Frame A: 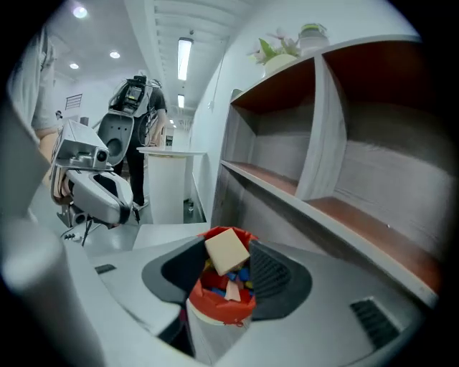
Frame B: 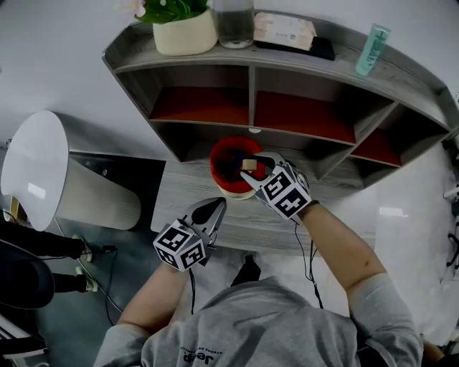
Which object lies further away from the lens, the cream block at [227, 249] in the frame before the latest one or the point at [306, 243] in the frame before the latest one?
The point at [306, 243] in the frame before the latest one

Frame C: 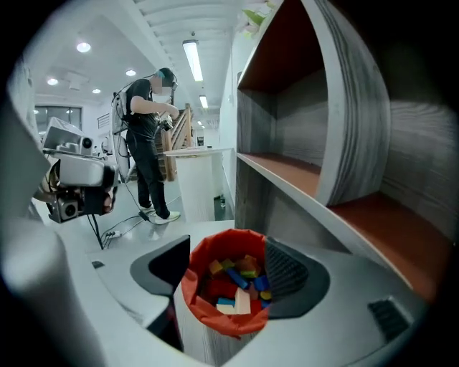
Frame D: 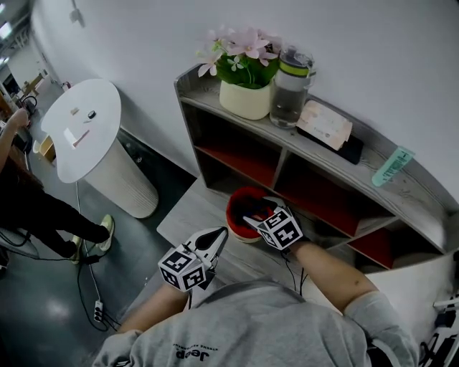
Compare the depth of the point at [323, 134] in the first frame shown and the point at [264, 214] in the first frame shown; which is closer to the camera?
The point at [323, 134] in the first frame shown

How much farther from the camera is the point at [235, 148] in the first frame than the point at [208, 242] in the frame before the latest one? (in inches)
7.5 inches

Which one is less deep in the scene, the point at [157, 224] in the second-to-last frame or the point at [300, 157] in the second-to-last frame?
The point at [300, 157] in the second-to-last frame

